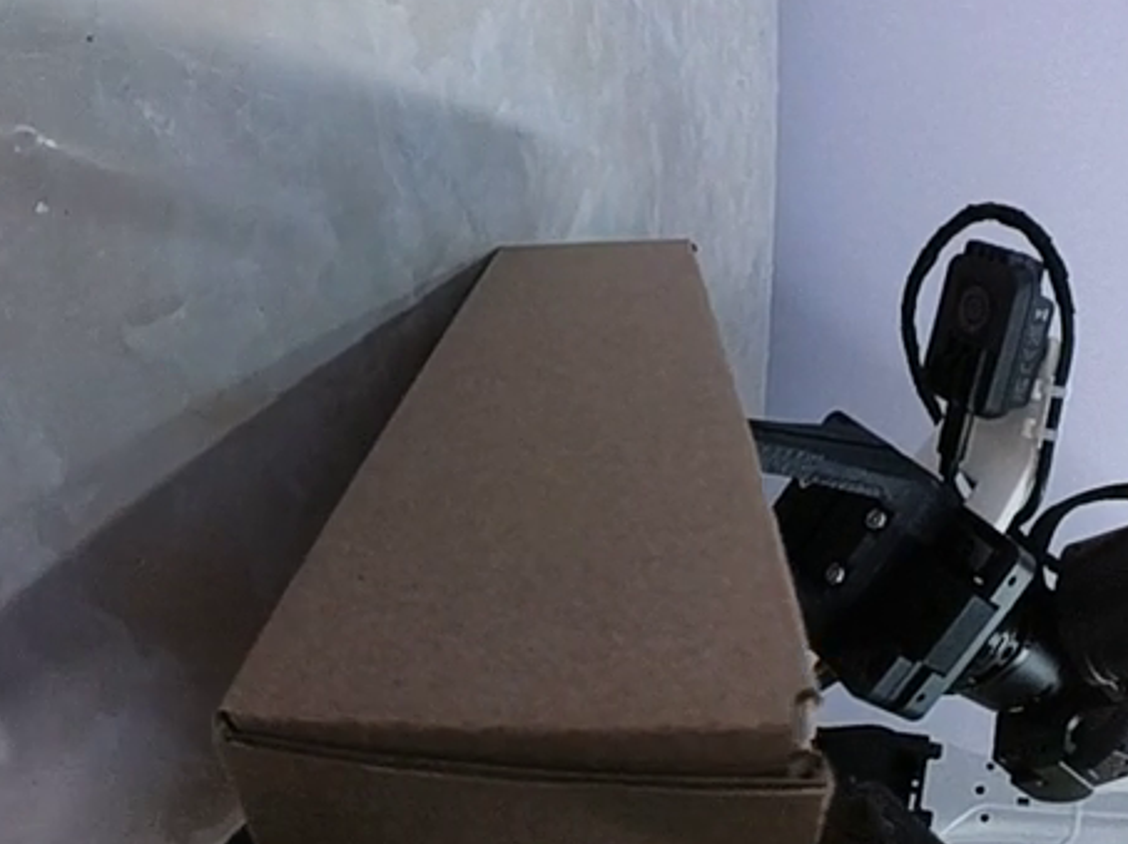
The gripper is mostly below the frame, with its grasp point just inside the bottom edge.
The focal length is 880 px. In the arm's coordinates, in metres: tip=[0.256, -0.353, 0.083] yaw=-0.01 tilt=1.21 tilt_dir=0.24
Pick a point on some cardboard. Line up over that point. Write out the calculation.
Cardboard: at (516, 720)
Going straight down, the gripper lands at: (123, 692)
Gap right in the picture ≈ -0.022 m (measured parallel to the ground, though from here the point appears right of the landing spot)
Gap up in the picture ≈ 0.032 m (measured parallel to the ground, though from here the point appears below the landing spot)
Picture right, in the arm's axes = (cos(yaw), sin(yaw)) = (cos(-0.01), sin(-0.01)) = (1.000, -0.010)
Picture up, in the arm's axes = (-sin(yaw), cos(yaw)) = (0.010, 1.000)
Move = gap right · picture right + gap up · picture up = -0.022 · (1.000, -0.010) + 0.032 · (0.010, 1.000) = (-0.022, 0.032) m
Goal = tip + move = (0.256, -0.353) + (-0.022, 0.032) = (0.234, -0.321) m
Distance to move = √((-0.022)² + 0.032²) = 0.039 m
Already lined up (within 0.02 m)? 0.039 ≥ 0.02, so no
